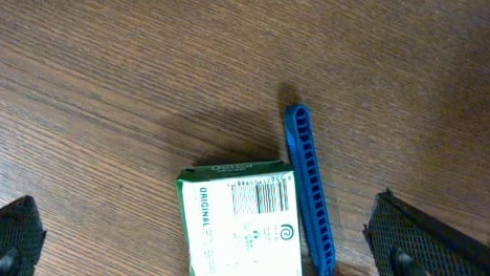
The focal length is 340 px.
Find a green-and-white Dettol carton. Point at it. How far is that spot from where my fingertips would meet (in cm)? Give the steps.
Where the fingertips would meet: pixel (205, 213), depth ≈ 9.5 cm
Green-and-white Dettol carton: pixel (239, 208), depth ≈ 15.5 cm
Ahead = object depth - fingertip depth = 15.5 - 9.5 = 6.0 cm
Right of the fingertips ≈ 1.5 cm
Down from the fingertips ≈ 1.9 cm
Straight-line distance = sqrt(ahead^2 + right^2 + down^2) = sqrt(6.0^2 + 1.5^2 + 1.9^2) = 6.5 cm
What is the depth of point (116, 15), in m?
0.182
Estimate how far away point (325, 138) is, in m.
0.183
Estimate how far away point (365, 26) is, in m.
0.183
